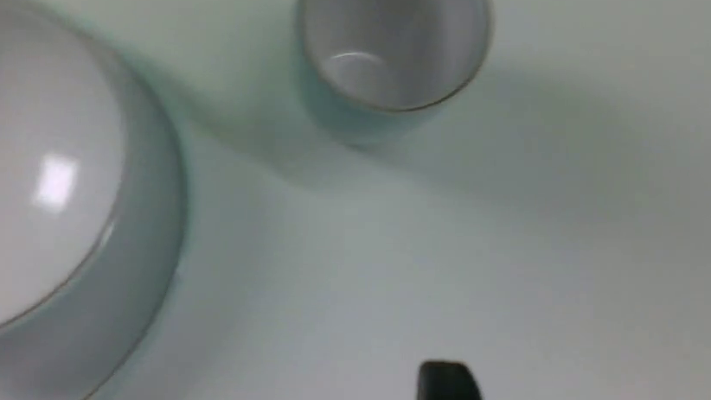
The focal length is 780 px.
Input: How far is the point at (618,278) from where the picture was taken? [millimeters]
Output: Roughly 357 mm.
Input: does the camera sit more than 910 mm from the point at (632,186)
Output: no
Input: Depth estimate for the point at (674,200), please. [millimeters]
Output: It's about 372 mm away.
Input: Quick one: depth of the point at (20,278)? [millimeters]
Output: Roughly 271 mm.
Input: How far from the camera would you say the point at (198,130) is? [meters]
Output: Looks like 0.340 m.
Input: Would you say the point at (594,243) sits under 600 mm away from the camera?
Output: yes
